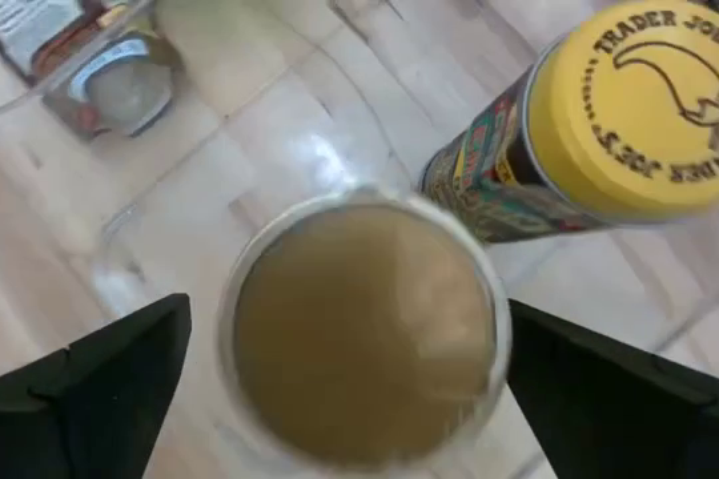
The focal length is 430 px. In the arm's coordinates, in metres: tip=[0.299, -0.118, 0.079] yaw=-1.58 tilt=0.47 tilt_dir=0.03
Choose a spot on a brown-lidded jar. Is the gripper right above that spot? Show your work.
Brown-lidded jar: at (364, 326)
Going straight down, the gripper lands at: (345, 315)
Offset right in the picture ≈ 0.002 m
Offset up in the picture ≈ 0.000 m
Picture right, in the arm's axes = (cos(yaw), sin(yaw)) = (cos(-1.58), sin(-1.58)) = (-0.009, -1.000)
Picture up, in the arm's axes = (-sin(yaw), cos(yaw)) = (1.000, -0.009)
Move = offset right × picture right + offset up × picture up = 0.002 × (-0.009, -1.000) + 0.000 × (1.000, -0.009) = (0.000, -0.002) m
New position = tip + move = (0.299, -0.118) + (0.000, -0.002) = (0.299, -0.120) m
Length of the move = √(0.000² + (-0.002)²) = 0.002 m
Lined up (within 0.02 m)? 0.002 < 0.02, so yes
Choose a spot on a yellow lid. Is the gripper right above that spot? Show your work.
Yellow lid: at (635, 113)
Going straight down, the gripper lands at: (345, 315)
Offset right in the picture ≈ 0.060 m
Offset up in the picture ≈ 0.044 m
Picture right, in the arm's axes = (cos(yaw), sin(yaw)) = (cos(-1.58), sin(-1.58)) = (-0.009, -1.000)
Picture up, in the arm's axes = (-sin(yaw), cos(yaw)) = (1.000, -0.009)
Move = offset right × picture right + offset up × picture up = 0.060 × (-0.009, -1.000) + 0.044 × (1.000, -0.009) = (0.043, -0.060) m
New position = tip + move = (0.299, -0.118) + (0.043, -0.060) = (0.342, -0.178) m
Length of the move = √(0.043² + (-0.060)²) = 0.074 m
Lined up (within 0.02 m)? 0.074 ≥ 0.02, so no
